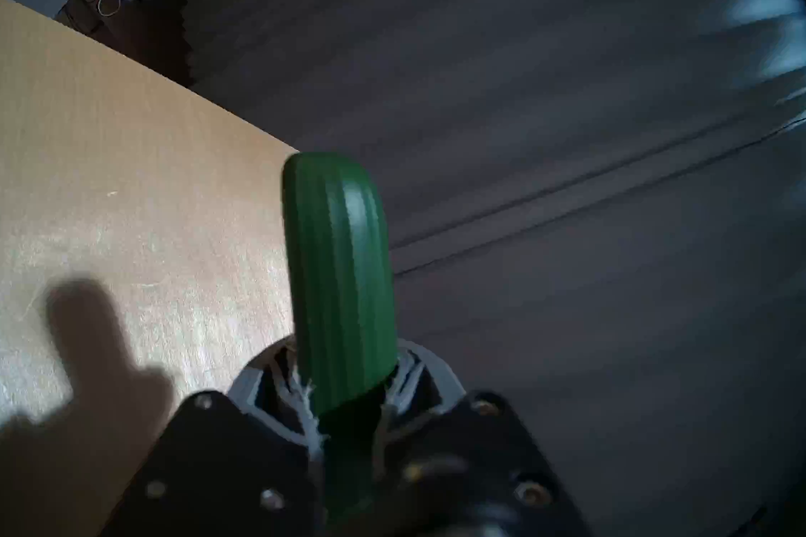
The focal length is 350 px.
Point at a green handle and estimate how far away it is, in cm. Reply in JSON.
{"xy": [335, 231], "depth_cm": 9.0}
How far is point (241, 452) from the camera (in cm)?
6.4
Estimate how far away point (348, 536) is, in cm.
4.7
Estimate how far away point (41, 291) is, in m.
0.12
